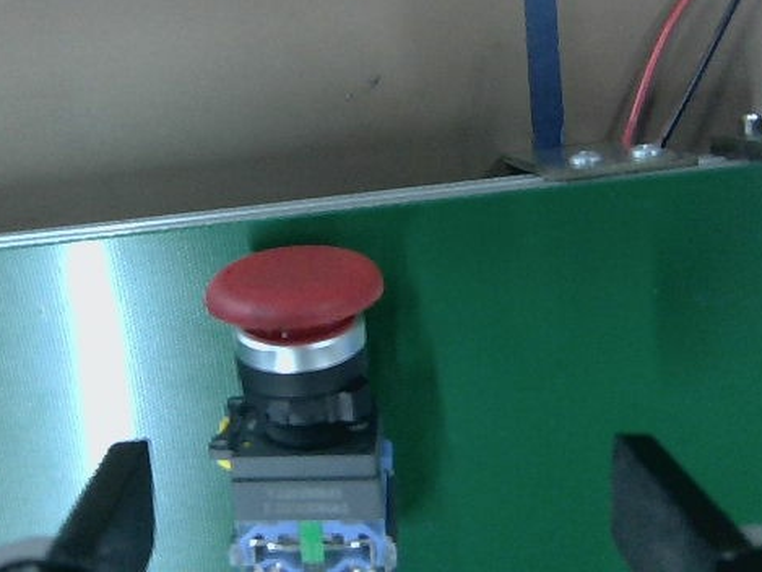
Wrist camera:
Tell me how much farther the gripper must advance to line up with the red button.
0.3 inches

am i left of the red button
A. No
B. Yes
A.

